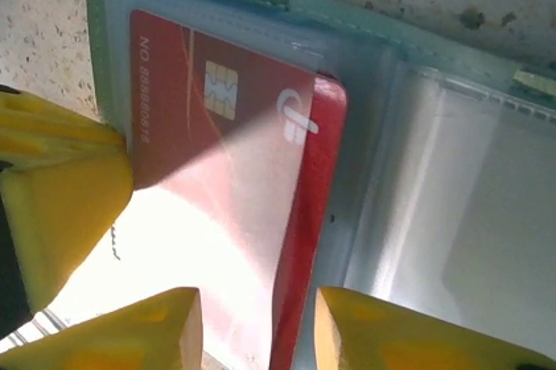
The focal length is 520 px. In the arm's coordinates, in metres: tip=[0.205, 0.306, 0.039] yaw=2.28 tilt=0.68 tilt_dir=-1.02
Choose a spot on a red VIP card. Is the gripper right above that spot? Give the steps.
Red VIP card: pixel (226, 128)
Going straight down, the gripper lands at: (313, 264)
Offset right in the image ≈ -0.021 m
Offset up in the image ≈ 0.026 m
Image right, in the arm's axes = (cos(yaw), sin(yaw)) = (cos(2.28), sin(2.28)) = (-0.651, 0.759)
Image up, in the arm's axes = (-sin(yaw), cos(yaw)) = (-0.759, -0.651)
Move = offset right · image right + offset up · image up = -0.021 · (-0.651, 0.759) + 0.026 · (-0.759, -0.651) = (-0.006, -0.033) m
Target = tip + move = (0.205, 0.306) + (-0.006, -0.033) = (0.199, 0.273) m
Length of the move = √((-0.006)² + (-0.033)²) = 0.034 m
Lined up (within 0.02 m)? 0.034 ≥ 0.02, so no
